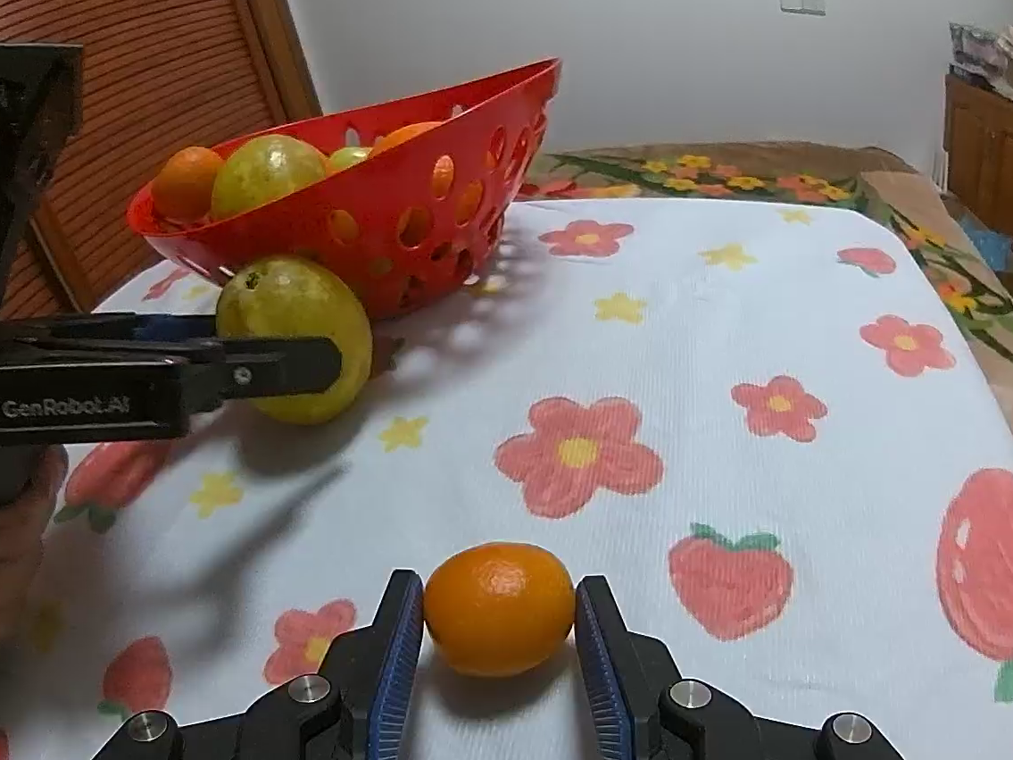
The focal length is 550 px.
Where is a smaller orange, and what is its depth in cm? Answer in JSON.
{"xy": [499, 608], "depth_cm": 11.1}
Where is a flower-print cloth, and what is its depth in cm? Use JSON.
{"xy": [786, 499], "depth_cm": 15.0}
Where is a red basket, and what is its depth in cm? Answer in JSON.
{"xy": [400, 233], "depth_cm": 21.2}
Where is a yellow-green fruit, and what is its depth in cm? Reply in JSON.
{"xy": [266, 169], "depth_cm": 19.0}
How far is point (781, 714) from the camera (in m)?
0.107
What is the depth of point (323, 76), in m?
1.892
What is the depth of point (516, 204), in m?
0.358
